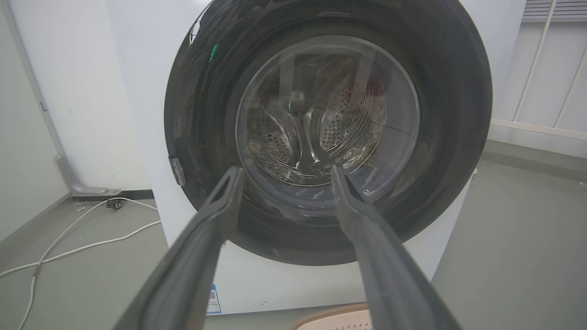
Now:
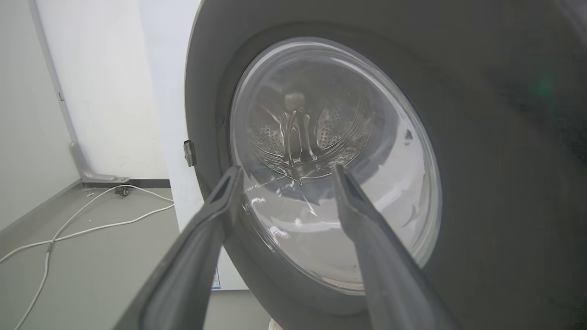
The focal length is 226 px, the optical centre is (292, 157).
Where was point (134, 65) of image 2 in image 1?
[119, 69]
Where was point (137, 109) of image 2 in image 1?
[125, 116]
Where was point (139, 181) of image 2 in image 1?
[132, 193]
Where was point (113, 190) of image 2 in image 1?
[105, 204]
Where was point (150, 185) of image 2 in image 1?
[143, 197]
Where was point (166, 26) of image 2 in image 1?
[136, 16]
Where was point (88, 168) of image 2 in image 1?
[77, 182]
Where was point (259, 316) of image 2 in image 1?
out of view
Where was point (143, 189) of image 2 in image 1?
[136, 201]
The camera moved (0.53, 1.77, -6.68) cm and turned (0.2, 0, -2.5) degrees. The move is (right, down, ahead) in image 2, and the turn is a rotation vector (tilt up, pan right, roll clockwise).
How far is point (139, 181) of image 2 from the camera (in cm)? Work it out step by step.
Same point in image 1: (132, 193)
Lens distortion: small
Corrected for the turn = (132, 193) rotated by (-0.2, 0, 2.5) degrees = (130, 187)
Disparity in x = 130 − 139 = -9 px, too small to triangulate
Estimated depth ≈ 110.9 cm
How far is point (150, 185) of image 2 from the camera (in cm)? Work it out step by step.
Same point in image 1: (143, 197)
Lens distortion: small
Corrected for the turn = (143, 197) rotated by (-0.2, 0, 2.5) degrees = (141, 191)
Disparity in x = 141 − 150 = -9 px, too small to triangulate
Estimated depth ≈ 112.0 cm
